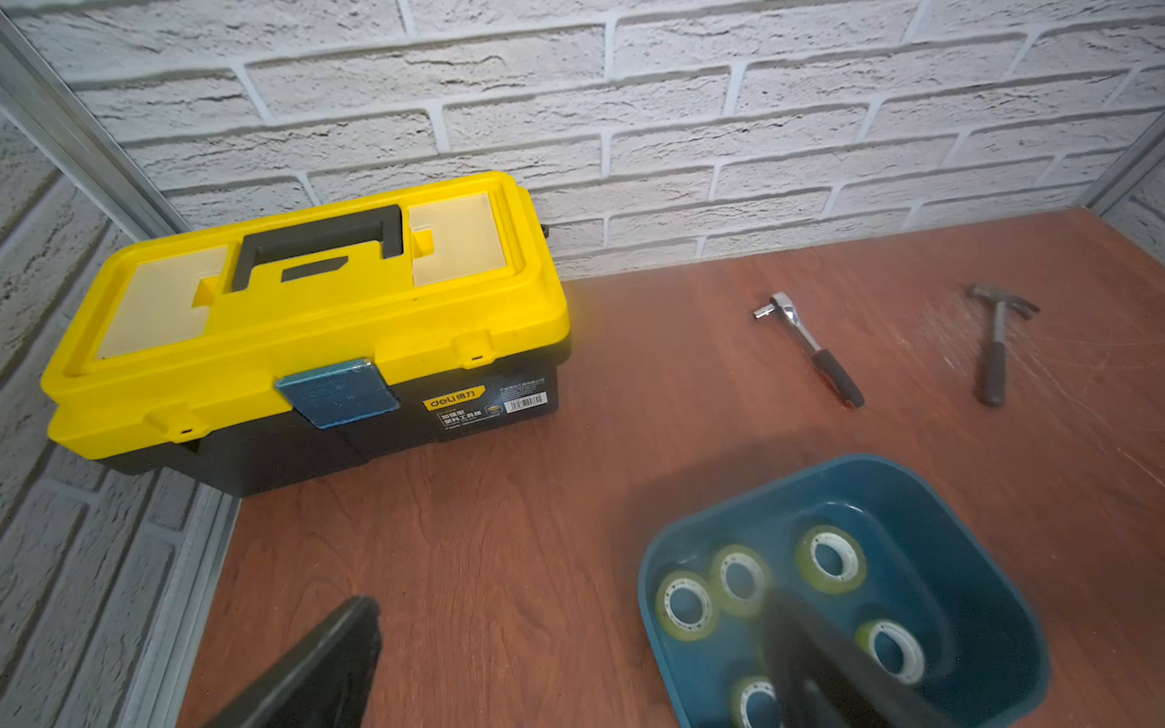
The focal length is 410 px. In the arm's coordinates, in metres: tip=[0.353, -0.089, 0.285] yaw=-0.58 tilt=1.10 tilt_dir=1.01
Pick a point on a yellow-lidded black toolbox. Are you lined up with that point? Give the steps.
Yellow-lidded black toolbox: pixel (273, 350)
Where the gripper would land if lowered straight down: (591, 668)
Offset right in the image ≈ -0.210 m
Offset up in the image ≈ 0.161 m
Image right, in the arm's axes = (cos(yaw), sin(yaw)) = (cos(-0.58), sin(-0.58)) = (0.836, -0.548)
Image up, in the arm's axes = (-sin(yaw), cos(yaw)) = (0.548, 0.836)
Move = offset right × image right + offset up × image up = -0.210 × (0.836, -0.548) + 0.161 × (0.548, 0.836) = (-0.087, 0.250) m
New position = tip + move = (0.353, -0.089) + (-0.087, 0.250) = (0.266, 0.161) m
Length of the move = √((-0.087)² + 0.250²) = 0.265 m
Lined up (within 0.02 m)? 0.265 ≥ 0.02, so no
